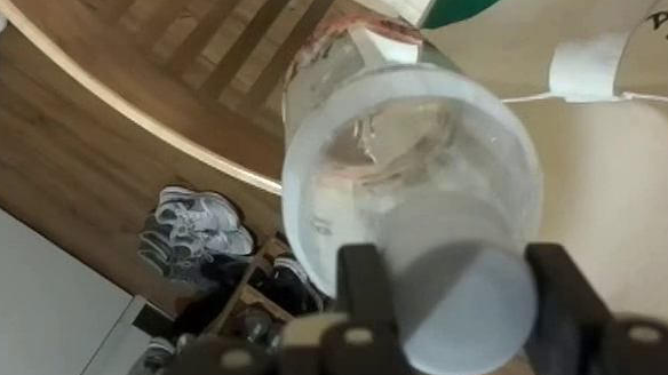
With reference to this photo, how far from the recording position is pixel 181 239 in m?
2.231

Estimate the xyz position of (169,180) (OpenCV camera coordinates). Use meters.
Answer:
(-0.438, -0.019, 2.220)

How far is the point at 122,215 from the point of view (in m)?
2.404

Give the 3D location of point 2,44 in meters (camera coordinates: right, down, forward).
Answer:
(-0.841, -0.364, 2.119)

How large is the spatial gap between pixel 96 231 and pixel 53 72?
57.5 centimetres

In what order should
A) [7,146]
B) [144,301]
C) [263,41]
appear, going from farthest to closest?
1. [144,301]
2. [7,146]
3. [263,41]

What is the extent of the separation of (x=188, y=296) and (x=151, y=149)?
1.849 ft

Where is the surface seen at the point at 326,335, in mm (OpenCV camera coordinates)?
(-1, 23, 128)

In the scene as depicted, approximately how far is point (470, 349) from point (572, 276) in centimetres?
2.3

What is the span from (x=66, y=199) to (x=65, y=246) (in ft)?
0.753

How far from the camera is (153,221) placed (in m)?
2.231

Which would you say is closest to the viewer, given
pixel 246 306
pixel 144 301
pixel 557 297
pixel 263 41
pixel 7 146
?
pixel 557 297

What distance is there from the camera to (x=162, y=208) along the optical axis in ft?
7.162

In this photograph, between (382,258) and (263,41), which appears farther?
(263,41)

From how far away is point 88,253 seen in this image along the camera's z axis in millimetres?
2600

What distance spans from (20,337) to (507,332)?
259.2 cm

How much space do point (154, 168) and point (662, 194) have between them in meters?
1.767

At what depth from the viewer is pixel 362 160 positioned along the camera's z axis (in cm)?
20.0

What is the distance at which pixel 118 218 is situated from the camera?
2422 millimetres

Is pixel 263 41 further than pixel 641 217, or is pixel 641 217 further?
pixel 263 41

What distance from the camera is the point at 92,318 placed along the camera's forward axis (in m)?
2.603

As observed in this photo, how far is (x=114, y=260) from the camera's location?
257.3 cm

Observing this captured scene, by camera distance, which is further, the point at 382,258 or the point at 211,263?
the point at 211,263
